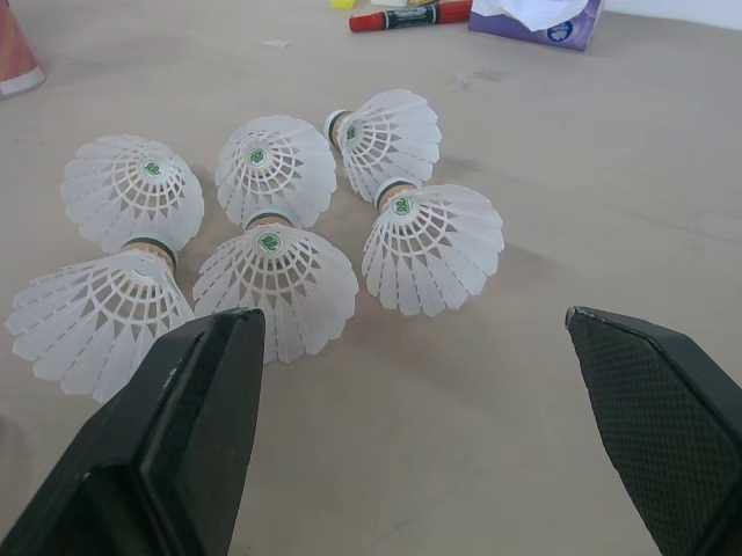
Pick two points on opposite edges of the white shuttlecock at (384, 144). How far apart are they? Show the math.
Physical size ≈ 5.7 cm
Edges: (344, 160), (436, 124)
Size in pixels = √((436 − 344)² + (160 − 124)²) = 99 px
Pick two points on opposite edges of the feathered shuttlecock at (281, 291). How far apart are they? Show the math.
Physical size ≈ 6.0 cm
Edges: (219, 248), (340, 331)
Size in pixels = √((340 − 219)² + (331 − 248)²) = 147 px
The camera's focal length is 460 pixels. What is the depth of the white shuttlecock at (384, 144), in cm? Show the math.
Distance = focal length × physical size / size in pixels = 460 × 5.7 / 99 = 26.5 cm
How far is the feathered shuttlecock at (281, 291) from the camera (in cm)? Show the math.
Distance = focal length × physical size / size in pixels = 460 × 6.0 / 147 = 18.8 cm
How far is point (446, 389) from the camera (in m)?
0.173
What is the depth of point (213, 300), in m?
0.177
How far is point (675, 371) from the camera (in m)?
0.068
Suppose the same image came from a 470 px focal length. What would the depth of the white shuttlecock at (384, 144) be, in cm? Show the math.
Distance = focal length × physical size / size in pixels = 470 × 5.7 / 99 = 27.1 cm
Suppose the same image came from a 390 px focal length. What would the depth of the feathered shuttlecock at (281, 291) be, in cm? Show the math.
Distance = focal length × physical size / size in pixels = 390 × 6.0 / 147 = 15.9 cm
